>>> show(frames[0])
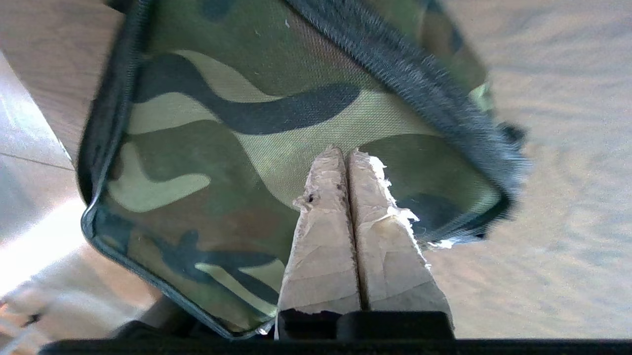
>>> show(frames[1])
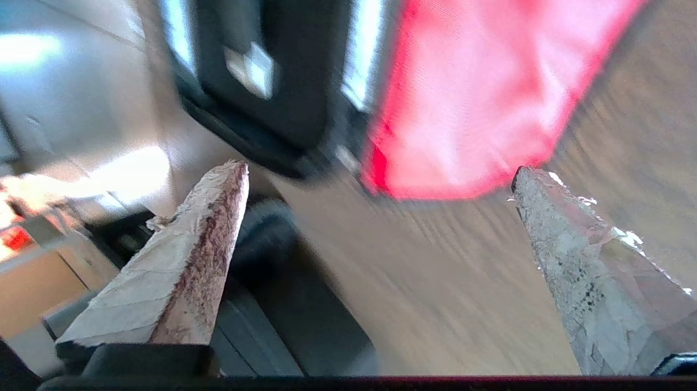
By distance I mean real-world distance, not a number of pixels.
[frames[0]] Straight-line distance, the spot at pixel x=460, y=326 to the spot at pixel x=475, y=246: 6 inches.
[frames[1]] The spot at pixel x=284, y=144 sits 12 inches from the camera.
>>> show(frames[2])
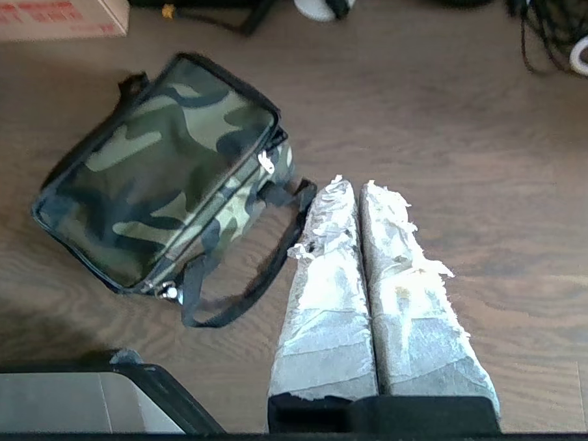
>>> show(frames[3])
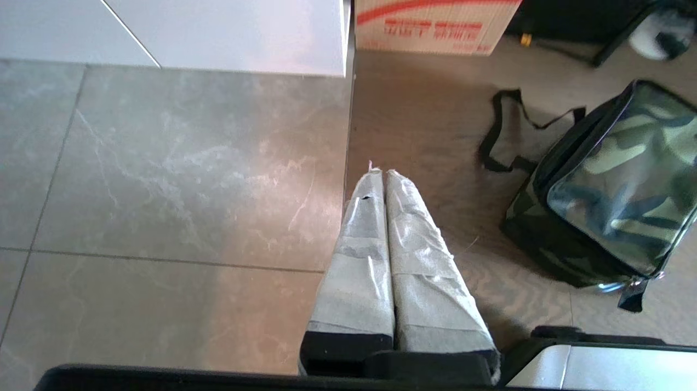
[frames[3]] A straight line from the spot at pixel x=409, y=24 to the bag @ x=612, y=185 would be 18 inches long.
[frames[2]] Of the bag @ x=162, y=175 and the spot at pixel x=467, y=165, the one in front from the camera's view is the bag @ x=162, y=175.
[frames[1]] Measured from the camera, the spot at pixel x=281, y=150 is 12 inches away.
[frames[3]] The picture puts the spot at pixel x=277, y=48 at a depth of 22 inches.
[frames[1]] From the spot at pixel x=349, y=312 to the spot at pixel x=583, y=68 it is 18 inches.
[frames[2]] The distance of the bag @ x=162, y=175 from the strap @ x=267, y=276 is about 9 inches.
